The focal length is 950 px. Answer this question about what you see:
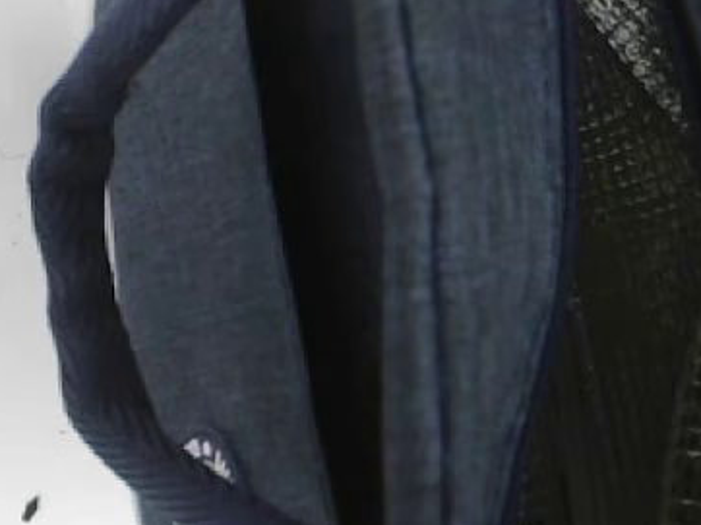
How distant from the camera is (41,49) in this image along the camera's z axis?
0.341 meters

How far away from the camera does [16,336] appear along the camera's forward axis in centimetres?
32.6

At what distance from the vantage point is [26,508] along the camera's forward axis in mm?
319

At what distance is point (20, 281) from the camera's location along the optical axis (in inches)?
12.95

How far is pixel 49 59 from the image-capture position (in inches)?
13.41

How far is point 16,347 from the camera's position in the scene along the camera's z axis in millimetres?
326

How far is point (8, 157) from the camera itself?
33.4 centimetres
